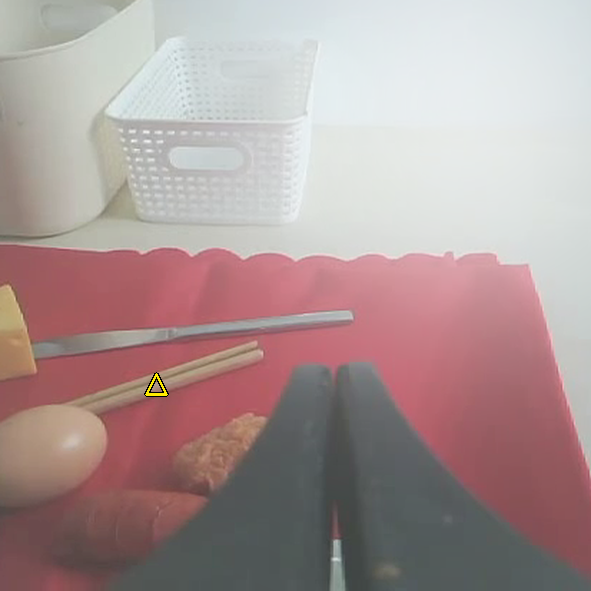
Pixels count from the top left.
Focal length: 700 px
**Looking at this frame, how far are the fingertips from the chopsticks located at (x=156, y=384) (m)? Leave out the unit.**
0.288

